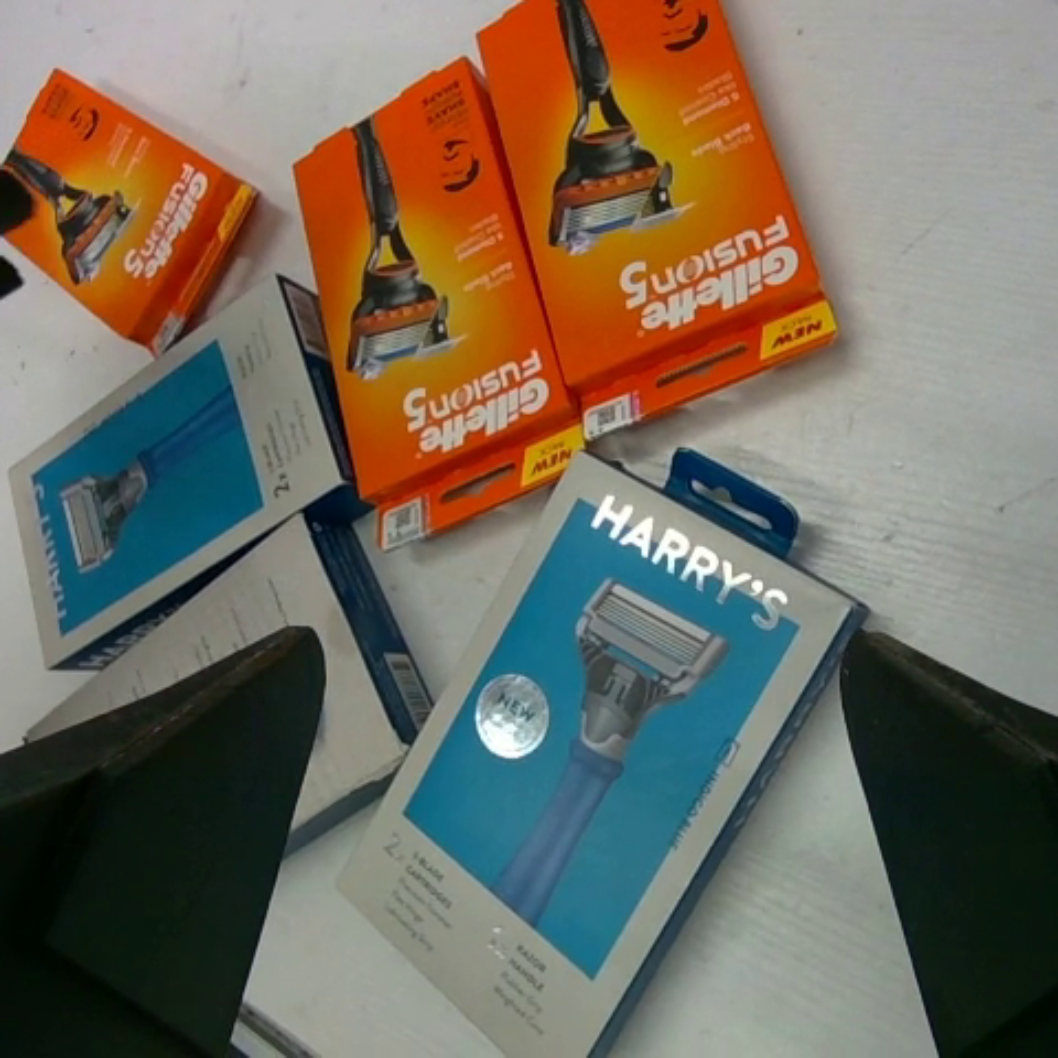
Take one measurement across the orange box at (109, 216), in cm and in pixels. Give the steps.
Real size: about 9.6 cm
Edges: (66, 287), (160, 133)
Size in pixels = sqrt((160 - 66)^2 + (287 - 133)^2) = 180 px
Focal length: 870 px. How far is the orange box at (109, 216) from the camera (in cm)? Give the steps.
Distance = focal length * real size / size in pixels = 870 * 9.6 / 180 = 46.4 cm
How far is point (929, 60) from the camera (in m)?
0.316
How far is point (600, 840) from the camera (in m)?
0.283
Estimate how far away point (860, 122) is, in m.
0.323
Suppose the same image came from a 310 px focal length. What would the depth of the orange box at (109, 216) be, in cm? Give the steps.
Distance = focal length * real size / size in pixels = 310 * 9.6 / 180 = 16.5 cm
